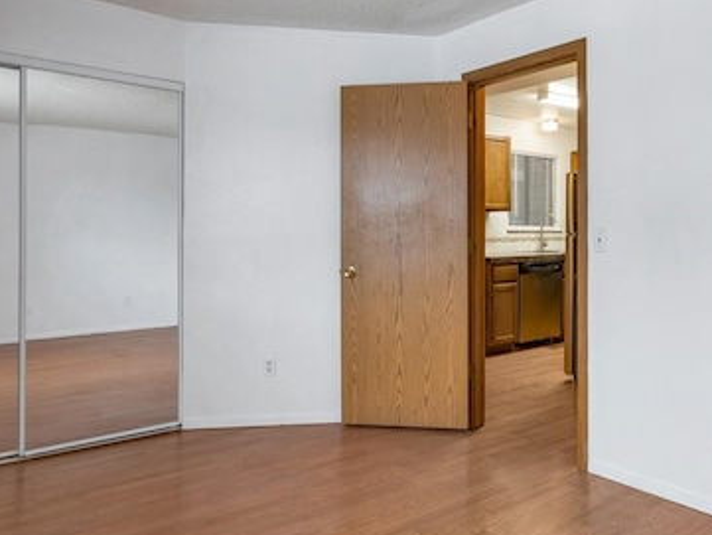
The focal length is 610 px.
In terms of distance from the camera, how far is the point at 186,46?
155 inches

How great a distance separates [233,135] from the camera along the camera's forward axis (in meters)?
3.95

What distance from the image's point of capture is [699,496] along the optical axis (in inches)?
97.5

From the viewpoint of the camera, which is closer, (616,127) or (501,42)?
(616,127)

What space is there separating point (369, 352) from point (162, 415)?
132 cm

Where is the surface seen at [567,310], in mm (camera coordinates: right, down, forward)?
(1723, 354, 4771)

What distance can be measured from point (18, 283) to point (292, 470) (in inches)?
69.9

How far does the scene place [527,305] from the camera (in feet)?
19.6

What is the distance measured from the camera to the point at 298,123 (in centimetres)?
396

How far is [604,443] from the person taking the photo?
114 inches

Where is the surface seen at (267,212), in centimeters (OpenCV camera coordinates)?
(-54, -36, 399)

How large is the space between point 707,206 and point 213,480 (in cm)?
261

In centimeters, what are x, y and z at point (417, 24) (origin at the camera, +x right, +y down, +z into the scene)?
(39, -153, 373)

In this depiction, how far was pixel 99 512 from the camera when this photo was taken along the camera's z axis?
9.39 ft

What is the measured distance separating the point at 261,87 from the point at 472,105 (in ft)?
4.43

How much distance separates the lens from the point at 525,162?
21.9ft

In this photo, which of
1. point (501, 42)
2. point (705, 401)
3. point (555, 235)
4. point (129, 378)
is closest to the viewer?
point (705, 401)

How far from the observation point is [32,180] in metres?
3.57

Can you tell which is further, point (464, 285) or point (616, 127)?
point (464, 285)

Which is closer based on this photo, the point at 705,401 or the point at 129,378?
the point at 705,401

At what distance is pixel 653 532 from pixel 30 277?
332 centimetres

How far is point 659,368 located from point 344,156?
2234mm

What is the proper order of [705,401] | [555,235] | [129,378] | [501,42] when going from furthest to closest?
[555,235] > [129,378] > [501,42] > [705,401]
